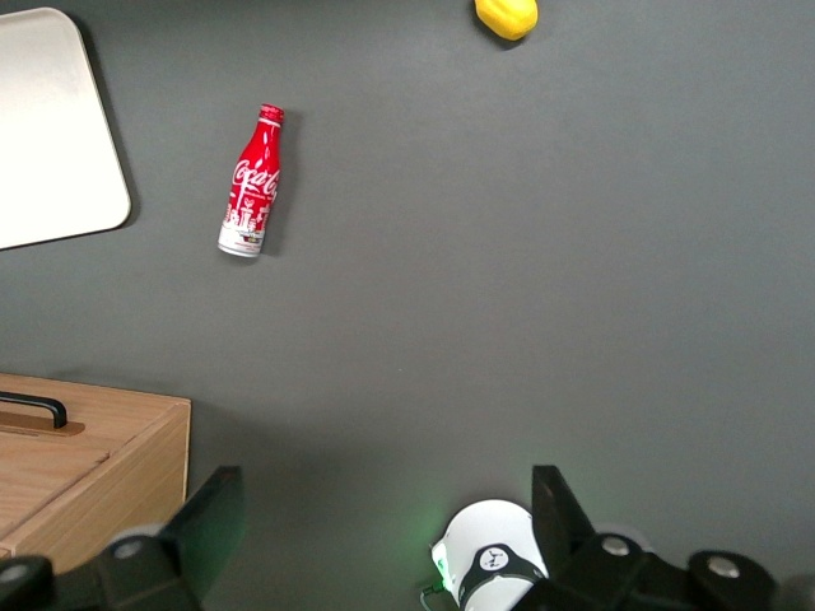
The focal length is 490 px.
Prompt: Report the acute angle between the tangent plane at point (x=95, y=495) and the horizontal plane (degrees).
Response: 88°.

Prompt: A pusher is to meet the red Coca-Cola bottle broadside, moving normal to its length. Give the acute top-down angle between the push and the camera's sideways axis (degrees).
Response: 20°.

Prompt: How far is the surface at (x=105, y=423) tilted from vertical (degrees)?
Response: 1°.

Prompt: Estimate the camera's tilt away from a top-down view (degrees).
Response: 12°.

